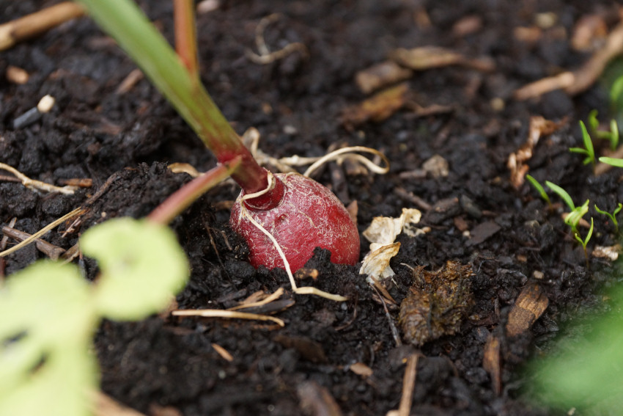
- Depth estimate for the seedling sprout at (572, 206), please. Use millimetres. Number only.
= 184
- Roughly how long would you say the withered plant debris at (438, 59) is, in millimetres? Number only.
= 34
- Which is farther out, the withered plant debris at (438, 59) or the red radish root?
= withered plant debris
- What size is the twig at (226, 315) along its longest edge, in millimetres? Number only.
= 22
